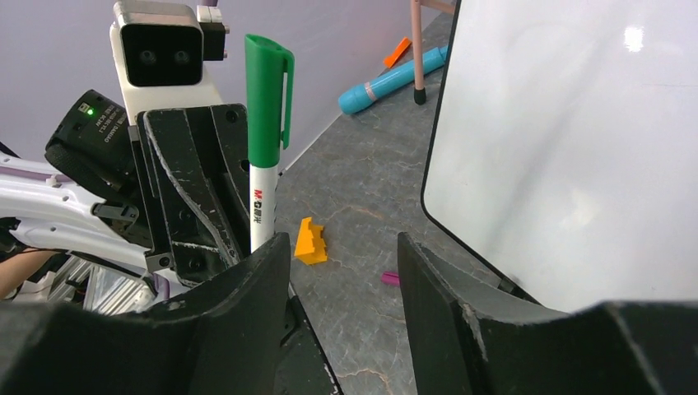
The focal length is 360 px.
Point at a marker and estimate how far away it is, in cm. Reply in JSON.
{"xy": [267, 57], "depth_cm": 10.2}
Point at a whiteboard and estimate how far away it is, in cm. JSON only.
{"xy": [560, 185], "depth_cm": 27.0}
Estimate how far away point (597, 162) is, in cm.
24.4
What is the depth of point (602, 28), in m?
0.23
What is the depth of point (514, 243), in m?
0.32
